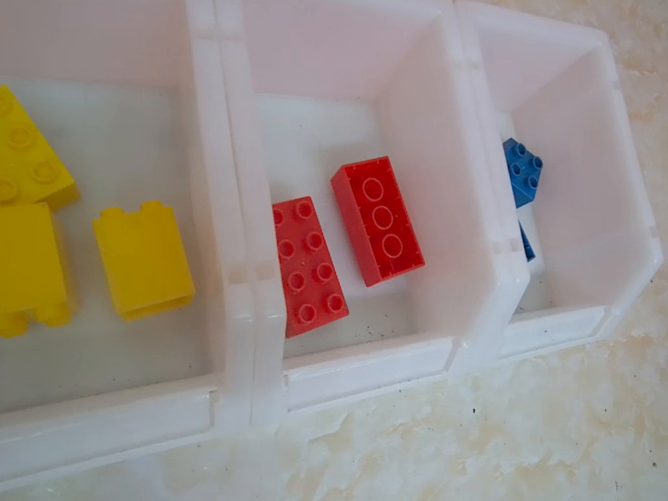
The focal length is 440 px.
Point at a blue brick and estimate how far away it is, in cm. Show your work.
Position in the image: (522, 163)
Edges: (519, 143), (532, 201)
Size in pixels = √((532 − 519)² + (201 − 143)²) = 59 px
Real size ≈ 3.9 cm
Depth = focal length × real size ÷ size in pixels = 440 × 3.9 ÷ 59 = 29.1 cm
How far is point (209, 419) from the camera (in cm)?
18.1
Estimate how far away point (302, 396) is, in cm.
19.8
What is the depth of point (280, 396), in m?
0.188
